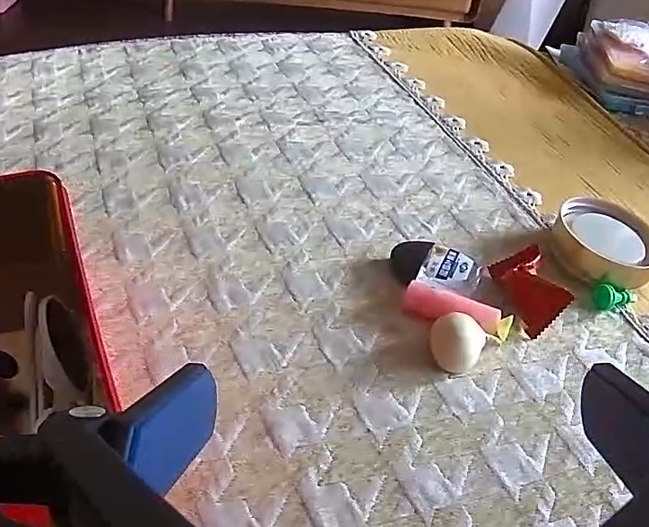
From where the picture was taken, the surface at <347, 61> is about 602 millimeters away.
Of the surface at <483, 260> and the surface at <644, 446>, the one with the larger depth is the surface at <483, 260>.
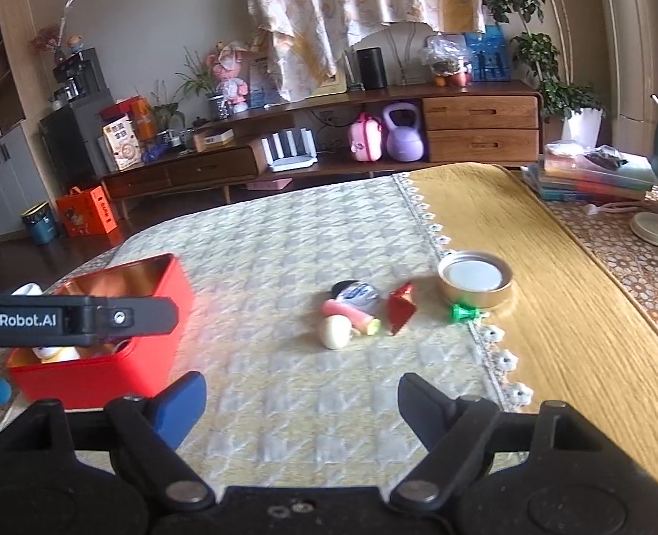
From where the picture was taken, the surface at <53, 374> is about 295 millimeters away.
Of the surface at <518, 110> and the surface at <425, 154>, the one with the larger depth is the surface at <425, 154>.
